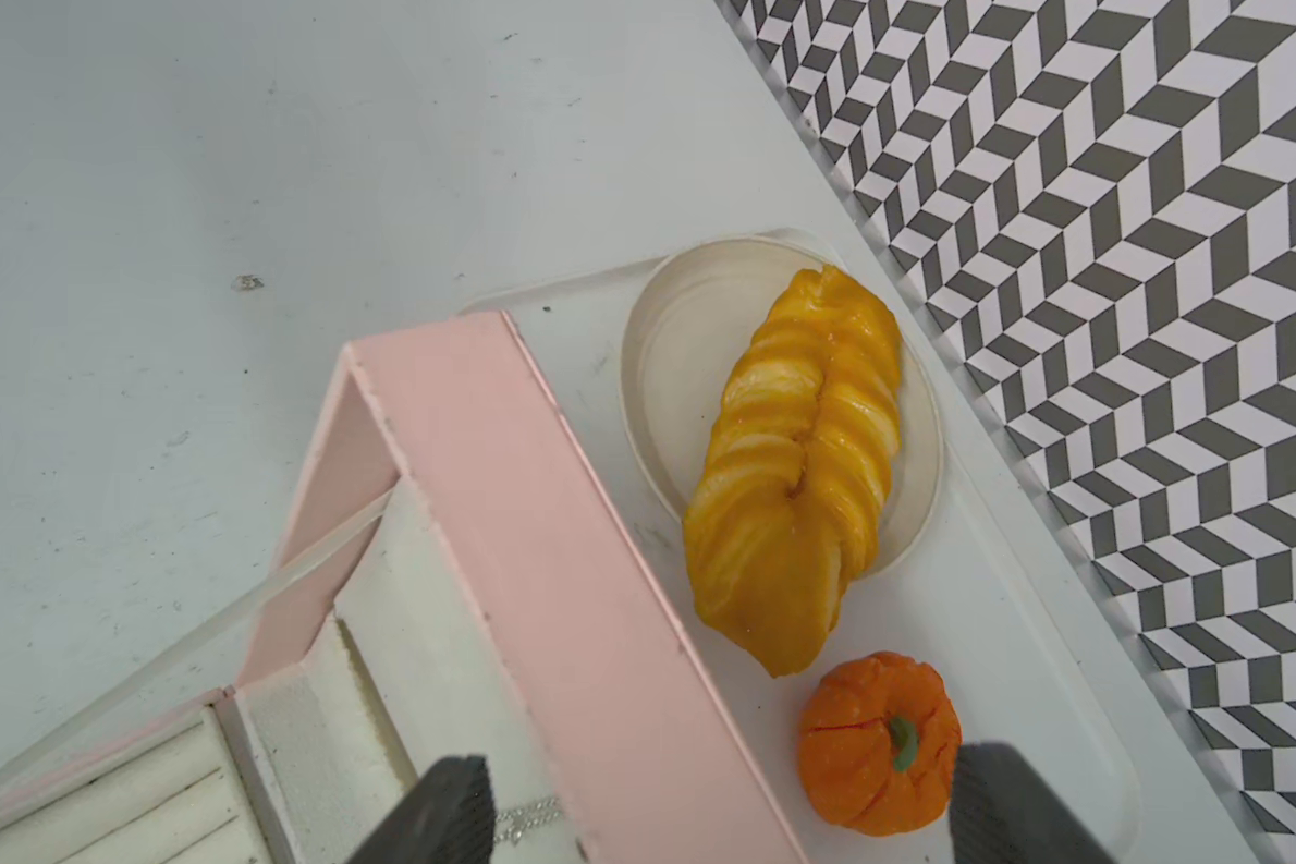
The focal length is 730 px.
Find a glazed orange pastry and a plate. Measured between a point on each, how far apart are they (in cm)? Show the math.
Glazed orange pastry: pixel (781, 524), depth ≈ 33.2 cm
Plate: pixel (701, 306), depth ≈ 44.2 cm
Gap in the image plane ≈ 10.4 cm
Depth gap = 44.2 − 33.2 = 11.0 cm
Distance = √(gap in the image plane² + depth gap²) = √(10.4² + 11.0²) = 15.1 cm
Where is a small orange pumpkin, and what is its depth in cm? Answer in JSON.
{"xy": [876, 723], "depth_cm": 32.9}
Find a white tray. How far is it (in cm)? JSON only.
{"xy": [955, 610], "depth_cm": 41.8}
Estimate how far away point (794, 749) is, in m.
0.35
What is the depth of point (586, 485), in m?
0.13
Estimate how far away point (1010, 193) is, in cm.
45.7
